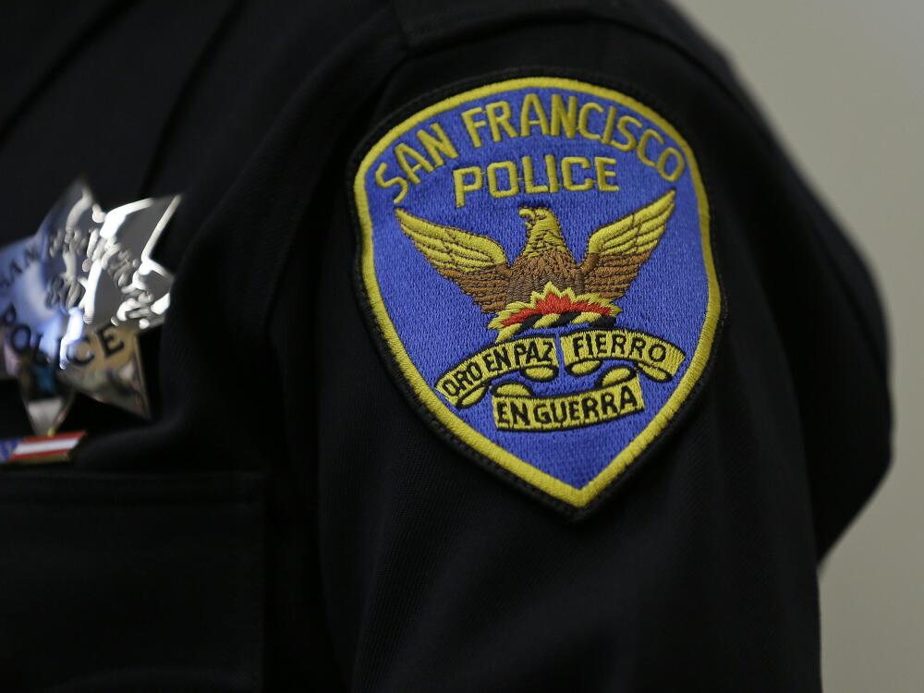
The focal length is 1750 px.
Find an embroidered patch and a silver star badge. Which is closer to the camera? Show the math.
Embroidered patch: at (541, 273), depth ~ 43.9 cm
Silver star badge: at (78, 305), depth ~ 49.6 cm
Depths: 43.9 < 49.6
Closer to the camera: embroidered patch
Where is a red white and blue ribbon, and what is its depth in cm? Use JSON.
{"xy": [13, 451], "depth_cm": 50.3}
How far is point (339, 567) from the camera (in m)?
0.47
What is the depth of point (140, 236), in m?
0.49
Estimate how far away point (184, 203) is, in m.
0.49
